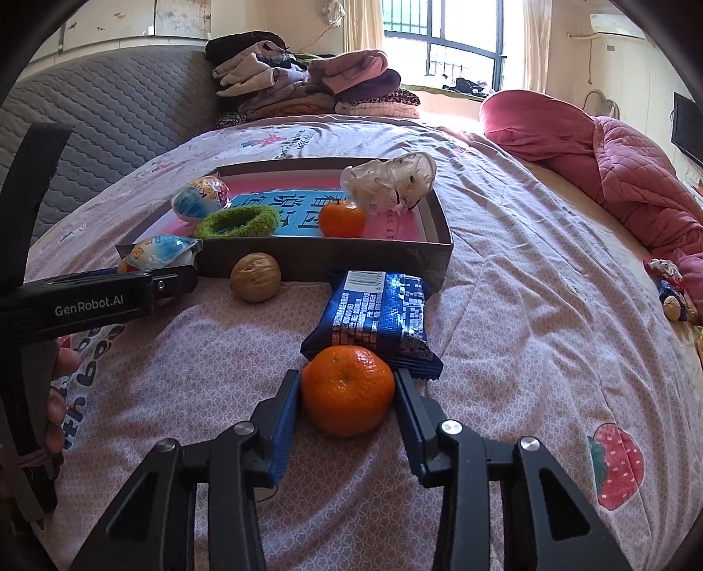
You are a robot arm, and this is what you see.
Camera distance of the point at [558, 453] (centimetres)? Just the number.
8.7
Estimate how far from the lens the point at [486, 386] is. (in centimetres) Just the number.
12.3
From the point at [486, 386], how far is the point at [227, 213] (centimetres)? Just the number.
25.0
how far is it the point at [485, 273] to the point at [496, 305]
(in centimetres) Just the number.
3.6
How distant is the point at [414, 120] from the point at [411, 89] (centimetres)? Just the number.
172.9
In this picture, how far from the camera is the point at [496, 305] (centimetres)? Just the number.
16.5
Does the gap between the lens and the point at [227, 213] exceed 10 cm? Reply YES or NO.
YES
